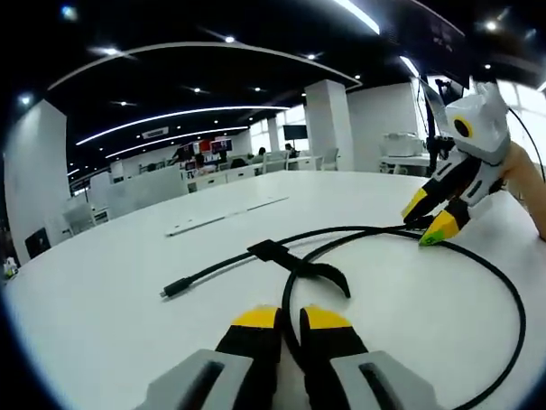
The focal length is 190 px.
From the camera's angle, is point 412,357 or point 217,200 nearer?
point 412,357

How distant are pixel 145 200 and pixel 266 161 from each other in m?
2.037

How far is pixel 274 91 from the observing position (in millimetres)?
4677

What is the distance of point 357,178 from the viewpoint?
0.623 metres

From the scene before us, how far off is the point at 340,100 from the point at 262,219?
4.755 m

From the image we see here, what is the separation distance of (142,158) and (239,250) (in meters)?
7.366

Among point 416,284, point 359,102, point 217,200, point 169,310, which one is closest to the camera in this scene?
point 416,284

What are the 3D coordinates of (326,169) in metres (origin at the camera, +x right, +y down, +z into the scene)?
(1.007, -0.689, 3.501)

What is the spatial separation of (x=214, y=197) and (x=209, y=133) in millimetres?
6470

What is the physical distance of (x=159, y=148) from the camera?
5.885 metres

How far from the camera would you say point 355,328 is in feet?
0.315

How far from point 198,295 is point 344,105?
4994mm

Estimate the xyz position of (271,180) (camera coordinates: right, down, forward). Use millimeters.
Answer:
(-8, -111, 854)

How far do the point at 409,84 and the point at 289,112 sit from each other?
12.859 feet

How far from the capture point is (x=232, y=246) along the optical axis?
0.834 feet

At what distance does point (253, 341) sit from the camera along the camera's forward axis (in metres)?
0.063

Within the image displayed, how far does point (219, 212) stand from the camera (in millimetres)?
429

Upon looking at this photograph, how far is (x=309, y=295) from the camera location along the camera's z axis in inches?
5.44

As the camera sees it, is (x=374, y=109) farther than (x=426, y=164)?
Yes

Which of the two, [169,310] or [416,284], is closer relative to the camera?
[416,284]

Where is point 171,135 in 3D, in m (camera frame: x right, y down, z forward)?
(-3.526, -2.423, 5.569)

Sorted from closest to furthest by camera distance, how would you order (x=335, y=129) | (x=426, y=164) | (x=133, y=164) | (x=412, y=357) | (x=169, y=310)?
(x=412, y=357) → (x=169, y=310) → (x=426, y=164) → (x=335, y=129) → (x=133, y=164)

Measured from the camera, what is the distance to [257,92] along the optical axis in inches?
181.46
